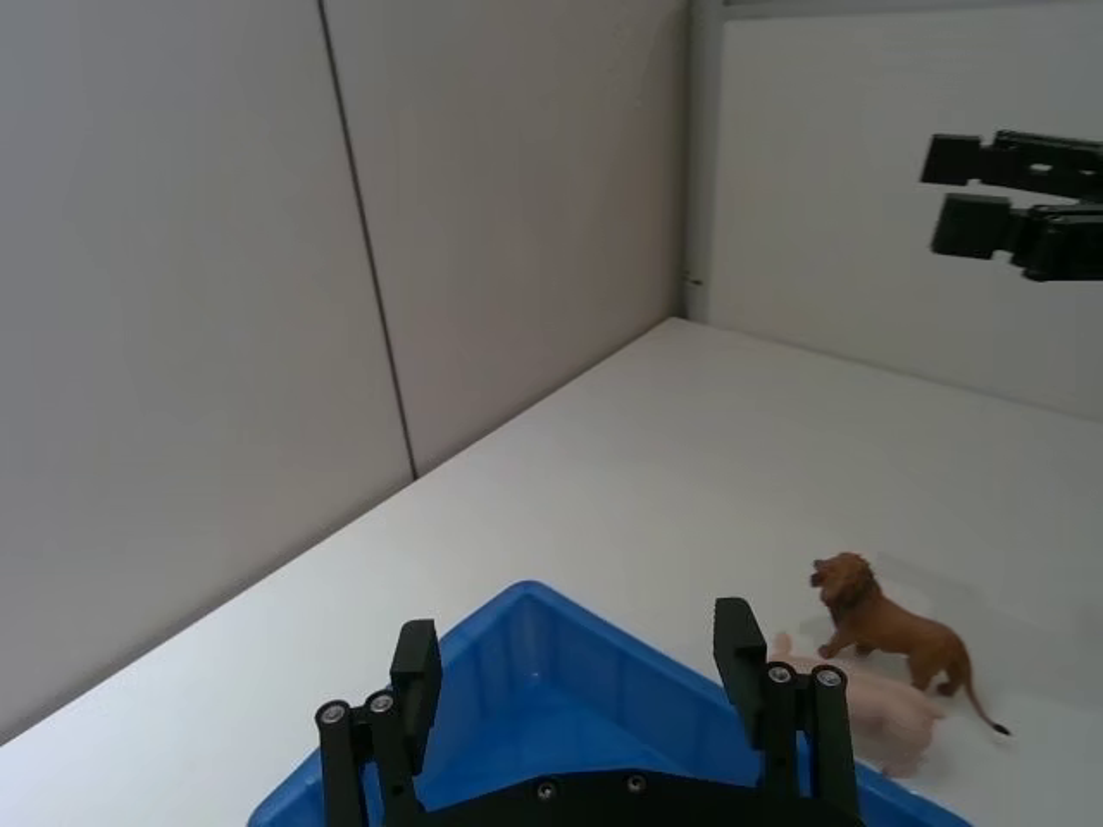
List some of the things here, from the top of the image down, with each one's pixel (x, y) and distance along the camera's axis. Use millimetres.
brown lion figurine: [864, 617], 363 mm
blue plastic tray: [535, 683], 380 mm
pink pig figurine: [897, 715], 316 mm

